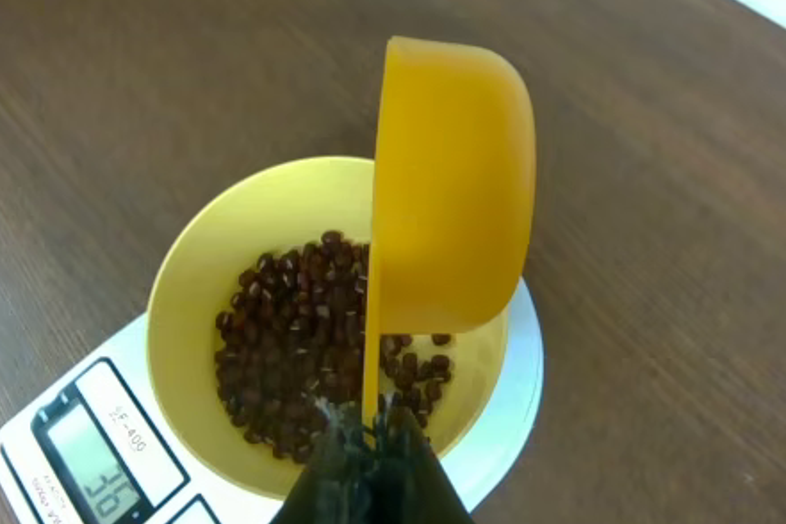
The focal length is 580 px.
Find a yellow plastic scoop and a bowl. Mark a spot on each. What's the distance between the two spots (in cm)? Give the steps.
Yellow plastic scoop: pixel (455, 157), depth ≈ 11.0 cm
Bowl: pixel (305, 196), depth ≈ 23.1 cm
Offset across the image ≈ 4.4 cm
Depth offset = 23.1 - 11.0 = 12.1 cm
Distance = sqrt(offset across the image^2 + depth offset^2) = sqrt(4.4^2 + 12.1^2) = 12.9 cm
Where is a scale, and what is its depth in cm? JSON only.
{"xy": [104, 482], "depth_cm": 22.8}
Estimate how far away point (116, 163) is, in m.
0.327
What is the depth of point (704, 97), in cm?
34.2
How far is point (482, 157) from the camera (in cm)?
11.1
